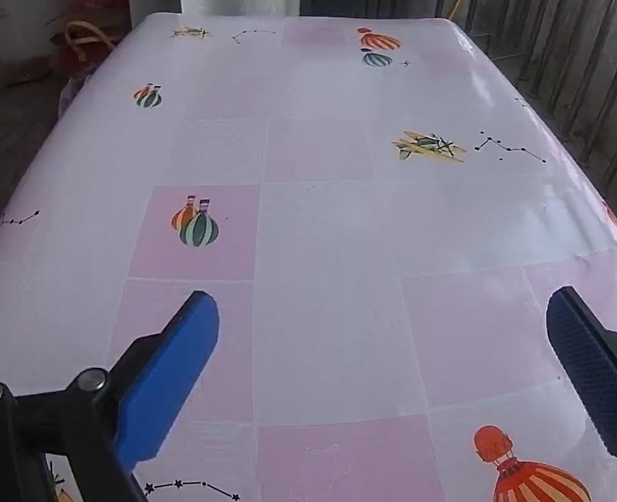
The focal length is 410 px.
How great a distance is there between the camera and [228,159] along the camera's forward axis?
14.41 inches

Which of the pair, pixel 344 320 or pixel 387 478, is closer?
pixel 387 478

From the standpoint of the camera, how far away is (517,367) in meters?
0.233

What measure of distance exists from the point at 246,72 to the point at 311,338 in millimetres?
362

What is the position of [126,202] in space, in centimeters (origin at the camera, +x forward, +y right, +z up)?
(32.9, -15.9, 3.6)

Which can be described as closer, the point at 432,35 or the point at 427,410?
the point at 427,410

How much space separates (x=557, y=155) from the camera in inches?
14.50

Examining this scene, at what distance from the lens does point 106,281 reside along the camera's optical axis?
279 mm

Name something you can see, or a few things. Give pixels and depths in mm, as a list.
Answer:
- table [327,224]: 316 mm

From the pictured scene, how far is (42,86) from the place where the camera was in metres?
1.438

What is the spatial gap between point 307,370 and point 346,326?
4.0 cm

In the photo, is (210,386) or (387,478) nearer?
(387,478)

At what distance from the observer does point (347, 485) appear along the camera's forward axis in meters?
0.196

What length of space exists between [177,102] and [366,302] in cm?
31.5

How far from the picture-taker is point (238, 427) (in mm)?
219

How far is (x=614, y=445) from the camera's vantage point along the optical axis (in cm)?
6.1

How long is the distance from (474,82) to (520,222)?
0.252 metres

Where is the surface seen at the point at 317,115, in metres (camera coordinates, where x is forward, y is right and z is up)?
(0.412, 0.007, 0.140)
